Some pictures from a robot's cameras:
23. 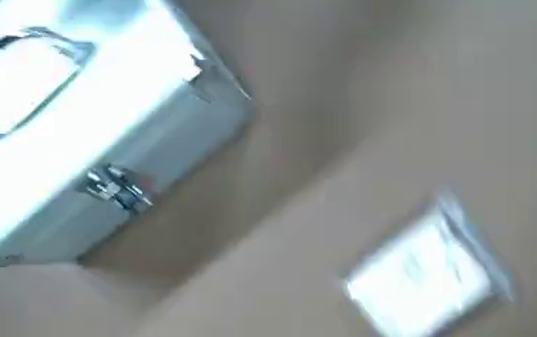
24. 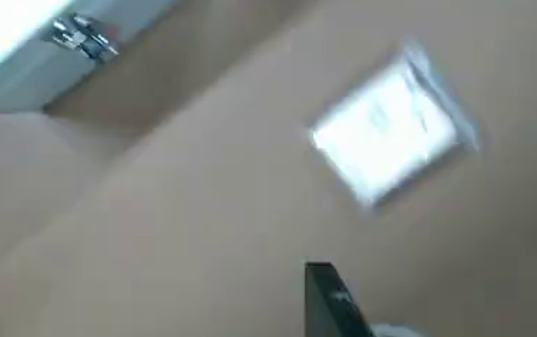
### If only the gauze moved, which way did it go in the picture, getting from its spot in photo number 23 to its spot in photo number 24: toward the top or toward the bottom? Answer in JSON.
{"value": "toward the top"}

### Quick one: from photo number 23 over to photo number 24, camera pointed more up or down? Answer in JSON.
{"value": "down"}

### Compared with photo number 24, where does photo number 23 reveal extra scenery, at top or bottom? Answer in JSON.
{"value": "top"}

